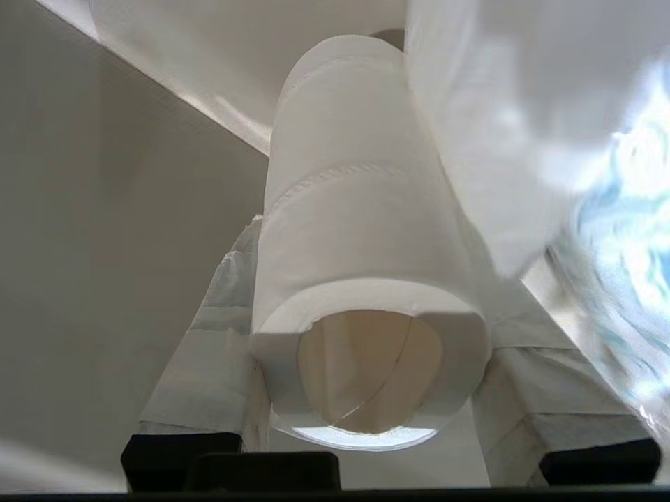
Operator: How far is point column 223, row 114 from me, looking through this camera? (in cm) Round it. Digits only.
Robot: 22
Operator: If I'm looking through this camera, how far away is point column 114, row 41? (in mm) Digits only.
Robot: 196
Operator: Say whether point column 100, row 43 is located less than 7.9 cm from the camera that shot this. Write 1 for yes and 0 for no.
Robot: 0
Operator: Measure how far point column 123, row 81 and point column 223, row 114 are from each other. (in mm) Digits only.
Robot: 46
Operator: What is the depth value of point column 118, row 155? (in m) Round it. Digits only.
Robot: 0.18
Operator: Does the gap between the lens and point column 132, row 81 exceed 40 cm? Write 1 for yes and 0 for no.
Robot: 0
